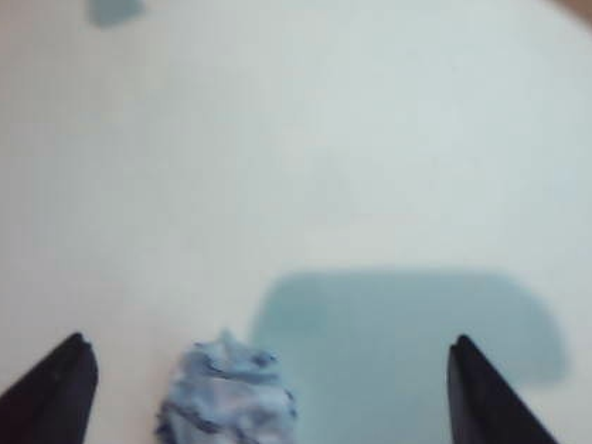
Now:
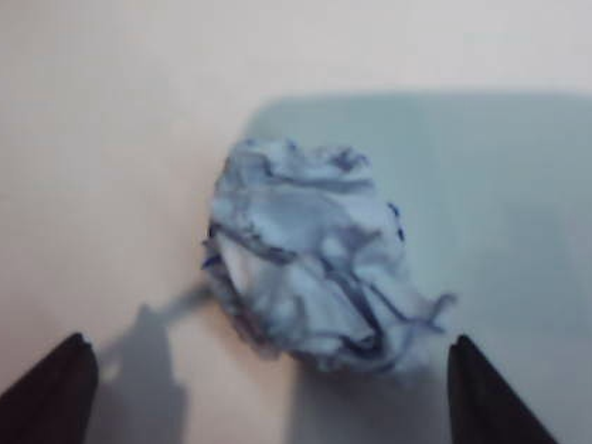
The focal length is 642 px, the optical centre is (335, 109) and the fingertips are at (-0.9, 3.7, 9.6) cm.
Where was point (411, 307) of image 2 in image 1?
out of view
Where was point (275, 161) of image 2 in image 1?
[213, 359]
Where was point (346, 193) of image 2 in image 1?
[259, 383]
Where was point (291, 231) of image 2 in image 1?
[219, 409]
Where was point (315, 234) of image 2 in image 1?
[235, 412]
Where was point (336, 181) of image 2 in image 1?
[253, 374]
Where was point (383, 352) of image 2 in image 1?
out of view
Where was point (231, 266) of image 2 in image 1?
[177, 434]
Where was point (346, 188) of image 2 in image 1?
[259, 379]
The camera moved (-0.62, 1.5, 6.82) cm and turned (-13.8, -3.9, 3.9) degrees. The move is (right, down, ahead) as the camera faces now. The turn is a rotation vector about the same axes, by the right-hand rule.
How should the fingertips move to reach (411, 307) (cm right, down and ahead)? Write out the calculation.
Same point in image 1: out of view, so can't triangulate
Estimated depth ≈ 9.4 cm
Right of the camera = (x − centre x) × depth ÷ focal length = (411 − 335) × 9.4 ÷ 642 = 1.1 cm
Down from the camera = (y − centre y) × depth ÷ focal length = (307 − 109) × 9.4 ÷ 642 = 2.9 cm
From the fingertips = (right, down, depth) − fingertips = (1.1, 2.9, 9.4) − (-0.9, 3.7, 9.6) = (2.0, -0.8, -0.2) cm
Between the fingers? yes
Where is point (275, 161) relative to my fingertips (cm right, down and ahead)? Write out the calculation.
Same point in image 1: (213, 359)
Lens distortion: small
With the camera's turn undone = (213, 359) rotated by (13.8, 3.9, -3.9) degrees = (275, 197)
Shift in y = 197 − 161 = 36 px
Pixels from centre = 197 − 109 = 88 px
Depth = (focal length × move down − pixels from centre × move ahead) ÷ shift = (642 × 1.5 − 88 × 6.82) ÷ 36 = (963 − 600.16) ÷ 36 = 362.84 ÷ 36 = 10.1 cm
Right of the camera = (x − centre x) × depth ÷ focal length = (275 − 335) × 10.1 ÷ 642 = -0.9 cm
Down from the camera = (y − centre y) × depth ÷ focal length = (161 − 109) × 10.1 ÷ 642 = 0.8 cm
From the fingertips = (right, down, depth) − fingertips = (-0.9, 0.8, 10.1) − (-0.9, 3.7, 9.6) = (0.0, -2.9, 0.5) cm
Between the fingers? no
